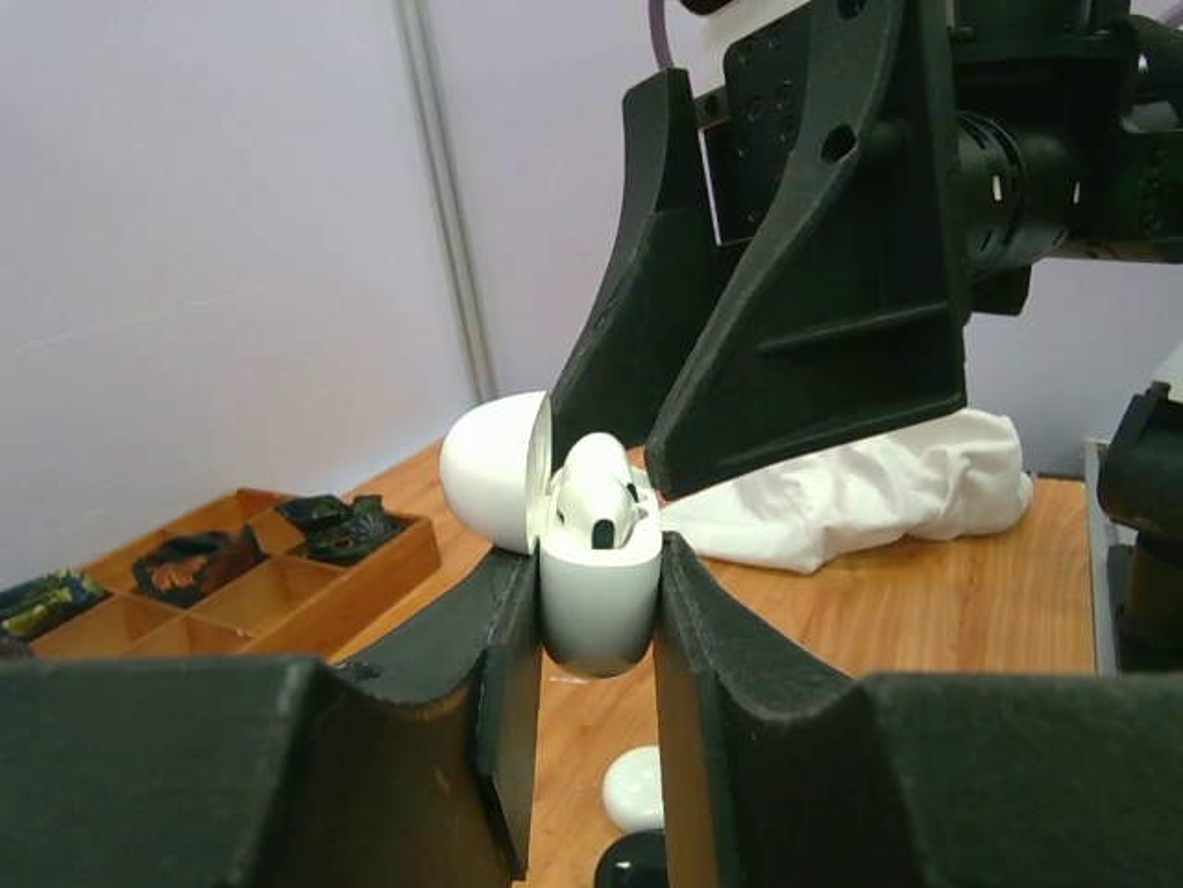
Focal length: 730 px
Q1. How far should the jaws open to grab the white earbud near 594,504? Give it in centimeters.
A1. I'd estimate 1.3 cm.

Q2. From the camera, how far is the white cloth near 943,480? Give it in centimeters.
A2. I'd estimate 54.7 cm.

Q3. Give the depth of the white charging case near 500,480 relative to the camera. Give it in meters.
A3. The white charging case near 500,480 sits about 0.115 m away.

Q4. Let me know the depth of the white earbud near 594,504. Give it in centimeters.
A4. 12.0 cm.

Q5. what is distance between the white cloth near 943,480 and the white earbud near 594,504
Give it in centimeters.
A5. ~50.0 cm

